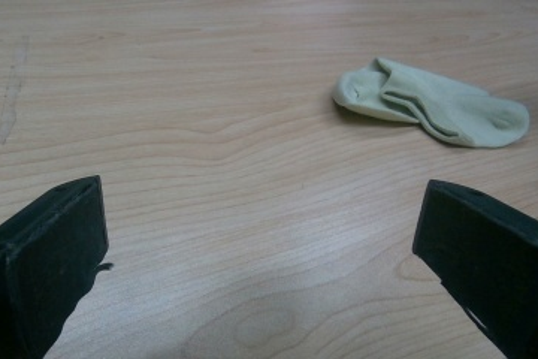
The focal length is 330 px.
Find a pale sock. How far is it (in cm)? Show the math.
Position in the image: (435, 105)
Endpoints: (343, 75), (523, 135)
Apparent size = sqrt((523 - 343)^2 + (135 - 75)^2) = 190 px
Physical size ≈ 12.7 cm
Depth = focal length * physical size / apparent size = 330 * 12.7 / 190 = 22.1 cm
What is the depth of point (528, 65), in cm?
31.8
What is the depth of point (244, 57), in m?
0.286
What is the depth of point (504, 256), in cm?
6.6
